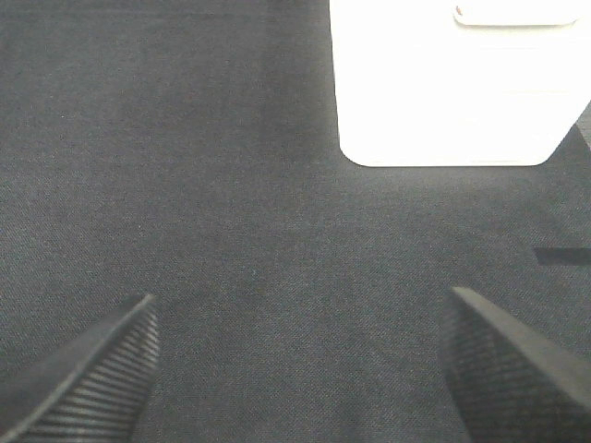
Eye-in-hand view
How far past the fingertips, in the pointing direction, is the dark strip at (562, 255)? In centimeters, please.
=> 27.0 cm.
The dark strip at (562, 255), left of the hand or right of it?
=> Right.
